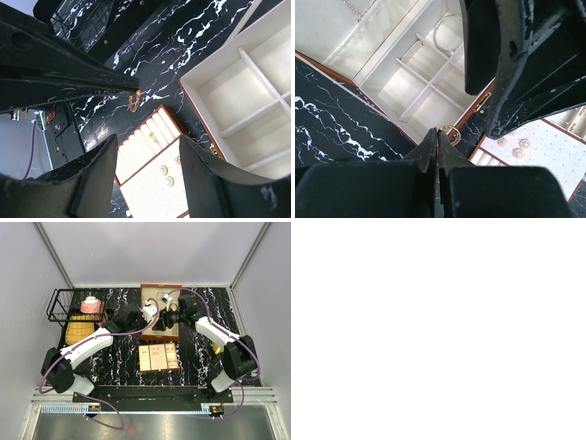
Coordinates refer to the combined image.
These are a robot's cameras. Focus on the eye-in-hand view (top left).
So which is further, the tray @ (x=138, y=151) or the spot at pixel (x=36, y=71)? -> the tray @ (x=138, y=151)
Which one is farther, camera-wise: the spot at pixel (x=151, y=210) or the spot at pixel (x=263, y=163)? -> the spot at pixel (x=151, y=210)
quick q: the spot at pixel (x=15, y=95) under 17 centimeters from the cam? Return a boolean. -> true
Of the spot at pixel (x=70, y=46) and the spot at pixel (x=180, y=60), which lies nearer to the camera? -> the spot at pixel (x=70, y=46)
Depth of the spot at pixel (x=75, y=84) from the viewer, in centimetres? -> ~11.8 centimeters
